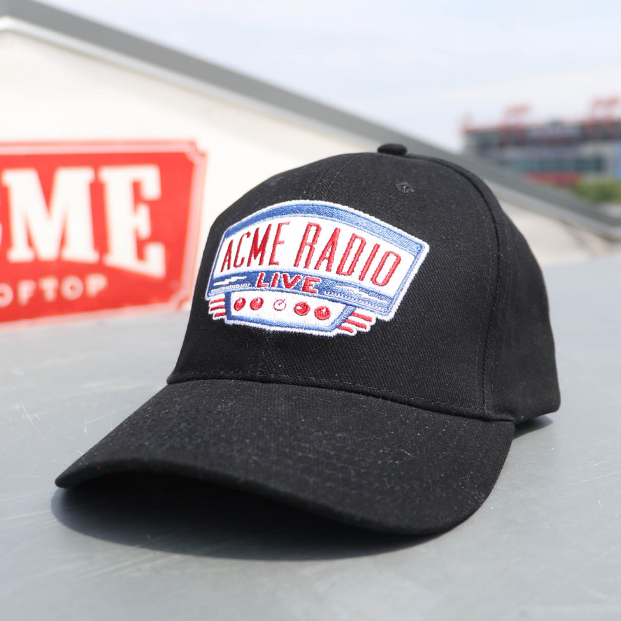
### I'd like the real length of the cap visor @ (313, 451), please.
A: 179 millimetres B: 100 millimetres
A

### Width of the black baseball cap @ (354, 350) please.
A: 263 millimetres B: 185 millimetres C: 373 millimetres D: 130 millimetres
B

